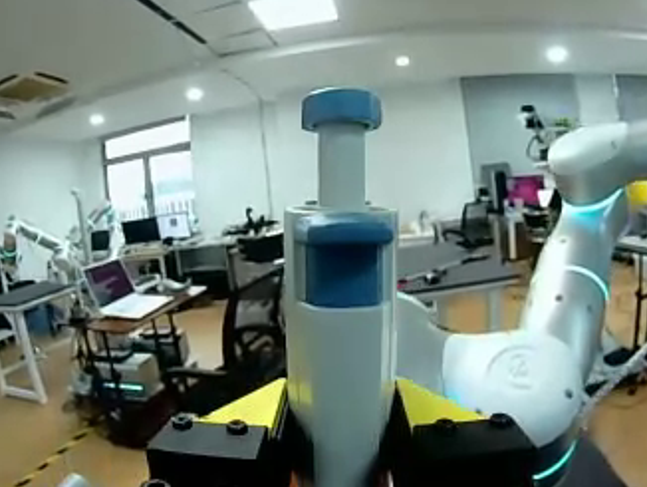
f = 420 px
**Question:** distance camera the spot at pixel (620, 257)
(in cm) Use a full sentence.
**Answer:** The range from the camera to the spot at pixel (620, 257) is 441.6 cm.

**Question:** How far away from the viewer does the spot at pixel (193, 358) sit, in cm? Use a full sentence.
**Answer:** Seen from the camera, the spot at pixel (193, 358) lies at a depth of 322.0 cm.

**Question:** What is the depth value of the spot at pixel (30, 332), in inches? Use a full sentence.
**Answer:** From where the picture was taken, the spot at pixel (30, 332) is about 150.4 in away.

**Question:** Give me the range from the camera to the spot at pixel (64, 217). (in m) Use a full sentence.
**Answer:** The z-distance from the camera to the spot at pixel (64, 217) is 5.032 m.

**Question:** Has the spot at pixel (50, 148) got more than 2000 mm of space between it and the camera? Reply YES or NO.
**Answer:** YES

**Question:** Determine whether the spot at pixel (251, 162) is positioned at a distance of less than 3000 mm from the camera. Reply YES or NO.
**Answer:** NO

